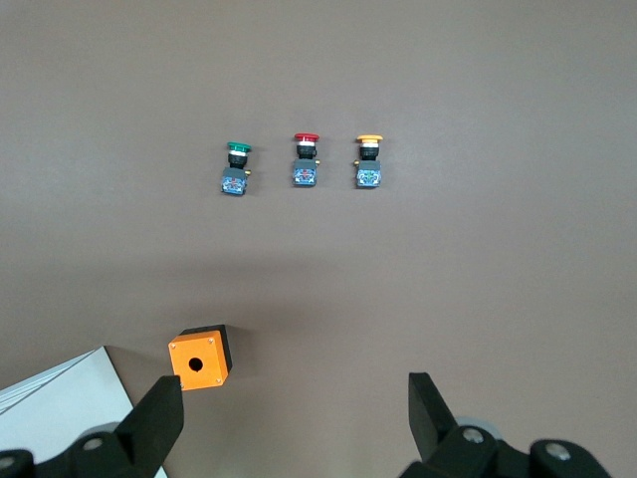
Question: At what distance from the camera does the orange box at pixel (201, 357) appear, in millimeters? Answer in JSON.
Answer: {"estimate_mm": 581}

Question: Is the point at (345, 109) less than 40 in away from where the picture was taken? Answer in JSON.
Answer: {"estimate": true}

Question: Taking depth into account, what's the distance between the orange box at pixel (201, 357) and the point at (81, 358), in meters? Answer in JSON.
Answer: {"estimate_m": 0.213}

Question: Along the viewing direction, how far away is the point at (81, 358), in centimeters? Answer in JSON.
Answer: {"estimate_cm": 62.0}

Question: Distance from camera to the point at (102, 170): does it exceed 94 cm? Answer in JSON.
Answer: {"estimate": false}

